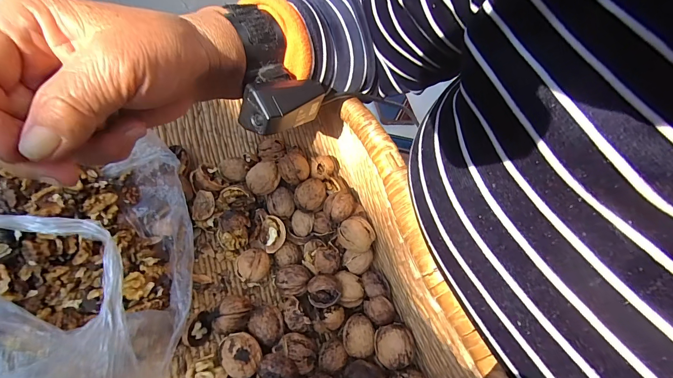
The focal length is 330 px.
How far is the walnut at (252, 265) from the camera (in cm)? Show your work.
Edge pixels: (233, 264), (271, 264)
Actual size ≈ 3.6 cm
Apparent size = 271 - 233 = 38 px
Distance from the camera = focal length · actual size / apparent size = 330 · 3.6 / 38 = 31.3 cm
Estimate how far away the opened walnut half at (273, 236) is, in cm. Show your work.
Edge pixels: (274, 215), (271, 253)
Actual size ≈ 4.0 cm
Apparent size = √((274 - 271)² + (253 - 215)²) = 38 px
Distance from the camera = focal length · actual size / apparent size = 330 · 4.0 / 38 = 34.7 cm
